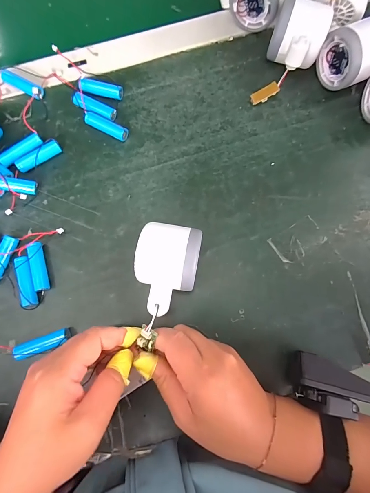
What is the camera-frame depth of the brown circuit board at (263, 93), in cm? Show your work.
Opposite edges: (250, 102), (278, 86)
True span parallel to the image plane ≈ 3.8 cm
Span in pixels = √((278 − 250)² + (102 − 86)²) = 32 px
Focal length ≈ 270 px
Distance = focal length × true span ÷ span in pixels = 270 × 3.8 ÷ 32 = 32.1 cm
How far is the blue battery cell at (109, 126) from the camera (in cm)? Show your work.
Opposite edges: (84, 116), (128, 136)
True span parallel to the image plane ≈ 5.6 cm
Span in pixels = √((128 − 84)² + (136 − 116)²) = 48 px
Distance = focal length × true span ÷ span in pixels = 270 × 5.6 ÷ 48 = 31.5 cm
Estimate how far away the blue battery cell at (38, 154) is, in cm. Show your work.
Opposite edges: (16, 168), (58, 144)
True span parallel to the image plane ≈ 5.4 cm
Span in pixels = √((58 − 16)² + (168 − 144)²) = 48 px
Distance = focal length × true span ÷ span in pixels = 270 × 5.4 ÷ 48 = 30.4 cm
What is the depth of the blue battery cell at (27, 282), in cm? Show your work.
Opposite edges: (21, 256), (30, 308)
True span parallel to the image plane ≈ 5.4 cm
Span in pixels = √((30 − 21)² + (308 − 256)²) = 53 px
Distance = focal length × true span ÷ span in pixels = 270 × 5.4 ÷ 53 = 27.5 cm
